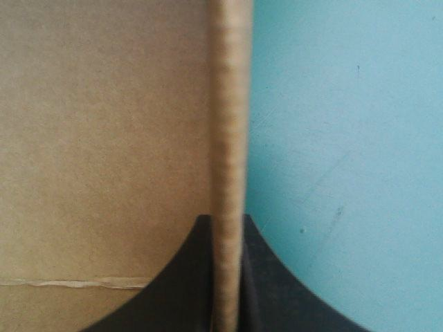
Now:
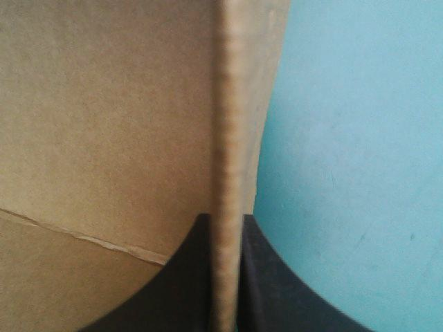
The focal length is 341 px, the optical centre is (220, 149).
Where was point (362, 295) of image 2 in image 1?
hidden
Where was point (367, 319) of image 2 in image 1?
hidden
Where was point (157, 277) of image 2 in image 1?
on the gripper
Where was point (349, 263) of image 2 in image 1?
hidden
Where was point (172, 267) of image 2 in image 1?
on the gripper
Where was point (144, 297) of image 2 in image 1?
on the gripper
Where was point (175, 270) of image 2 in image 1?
on the gripper
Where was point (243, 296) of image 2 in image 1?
on the gripper
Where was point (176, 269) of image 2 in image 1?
on the gripper
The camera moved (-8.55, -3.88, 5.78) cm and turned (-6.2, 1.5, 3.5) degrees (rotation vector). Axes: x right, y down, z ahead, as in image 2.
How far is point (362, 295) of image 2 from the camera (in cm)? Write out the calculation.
In image 1: hidden, so can't triangulate
Depth by eye ~ 27.2 cm
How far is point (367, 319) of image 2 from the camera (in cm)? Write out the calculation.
In image 1: hidden, so can't triangulate
Depth by eye ~ 27.0 cm
